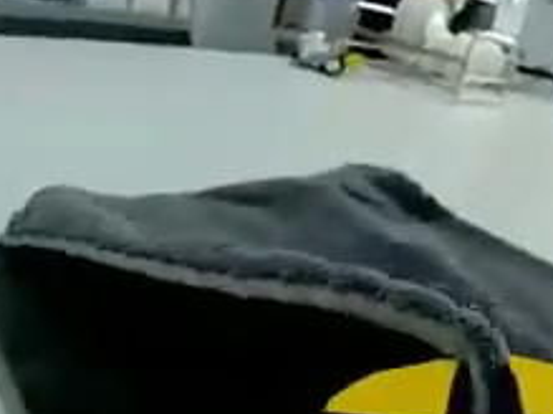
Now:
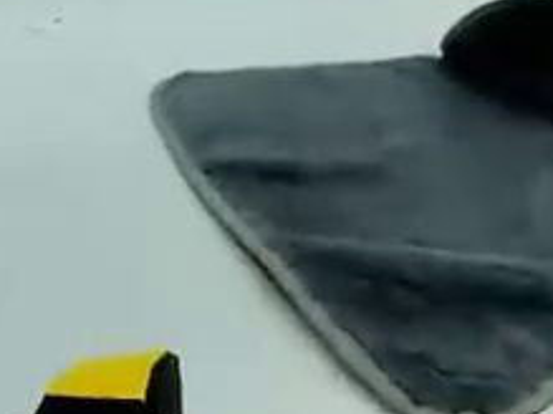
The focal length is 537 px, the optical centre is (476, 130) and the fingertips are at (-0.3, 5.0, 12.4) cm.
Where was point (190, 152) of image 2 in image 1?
[4, 338]
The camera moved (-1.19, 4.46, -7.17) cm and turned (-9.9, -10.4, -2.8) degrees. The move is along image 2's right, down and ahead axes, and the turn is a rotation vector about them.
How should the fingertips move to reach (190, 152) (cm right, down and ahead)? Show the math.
In image 1: (4, 338)
Lens distortion: too large to triangulate
Depth by eye ≈ 25.4 cm
Right of the camera ≈ -15.1 cm
Down from the camera ≈ 1.2 cm
Offset = (right, down, depth) - fingertips = (-15.1, 1.2, 25.4) - (-0.3, 5.0, 12.4) = (-14.8, -3.8, 13.0) cm
Would the fingertips close on that exact spot? no
